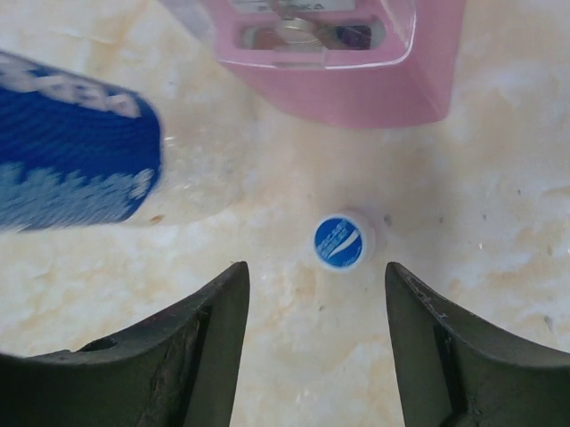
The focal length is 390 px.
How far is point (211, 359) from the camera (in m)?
0.095
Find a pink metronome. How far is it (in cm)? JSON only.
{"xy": [342, 62], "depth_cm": 13.0}
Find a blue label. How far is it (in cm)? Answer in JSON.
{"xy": [48, 169], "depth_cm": 12.0}
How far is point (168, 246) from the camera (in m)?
0.245
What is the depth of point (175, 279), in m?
0.244
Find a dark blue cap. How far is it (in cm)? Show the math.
Location: (340, 242)
Edges: (339, 216), (339, 269)
Span in pixels = 269 − 216 = 53 px
Real span ≈ 2.5 cm
Depth = focal length × real span / span in pixels = 390 × 2.5 / 53 = 18.4 cm
